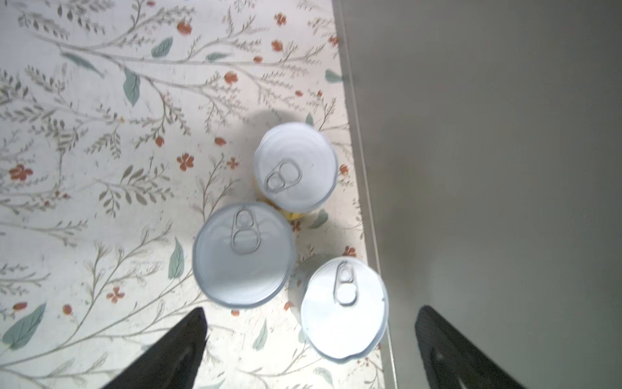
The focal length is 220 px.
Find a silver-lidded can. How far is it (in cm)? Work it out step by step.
Location: (296, 165)
Edges: (261, 142), (331, 193)
Size in pixels = √((331 - 261)² + (193 - 142)²) = 87 px
Actual size ≈ 7.3 cm
Distance from the camera = focal length × actual size / size in pixels = 220 × 7.3 / 87 = 18.5 cm
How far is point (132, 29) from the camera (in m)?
0.236
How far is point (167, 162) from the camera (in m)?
0.220
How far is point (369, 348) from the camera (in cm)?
17.5
